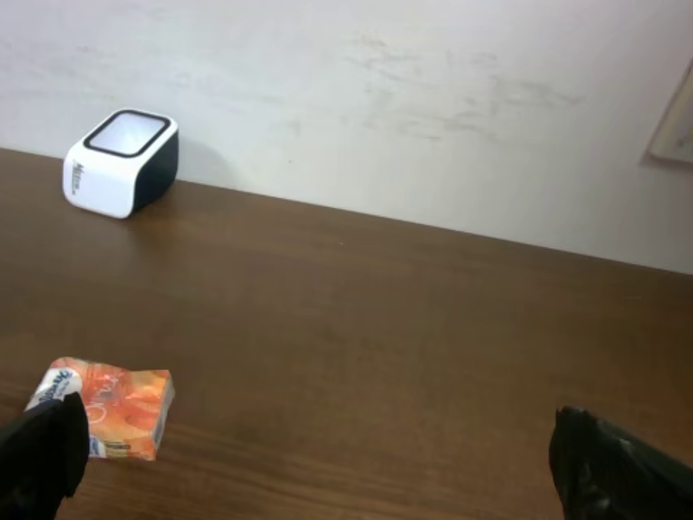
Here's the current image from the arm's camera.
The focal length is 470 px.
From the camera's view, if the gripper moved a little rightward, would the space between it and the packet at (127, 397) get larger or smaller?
larger
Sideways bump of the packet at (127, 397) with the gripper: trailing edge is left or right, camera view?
right
